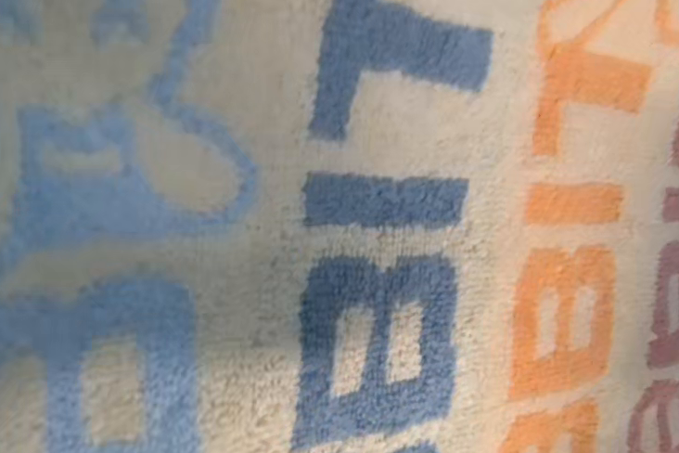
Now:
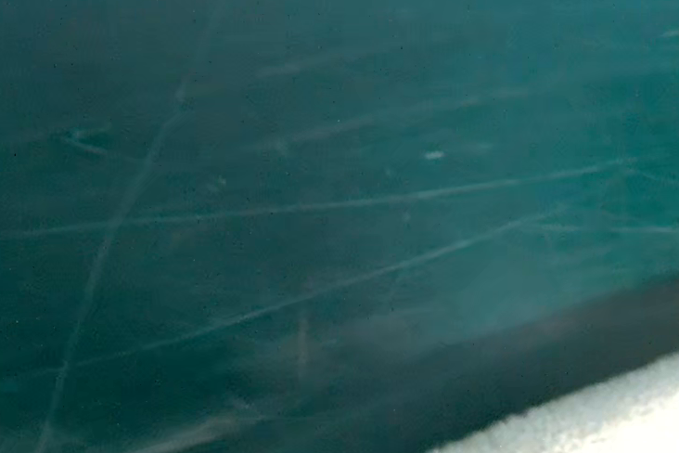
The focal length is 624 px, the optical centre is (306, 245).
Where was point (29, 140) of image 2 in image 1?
out of view
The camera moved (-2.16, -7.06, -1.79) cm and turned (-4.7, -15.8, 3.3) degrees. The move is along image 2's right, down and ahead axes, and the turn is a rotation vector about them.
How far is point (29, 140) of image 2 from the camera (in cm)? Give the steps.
Same point in image 1: out of view, so can't triangulate
Depth ≈ 8.3 cm
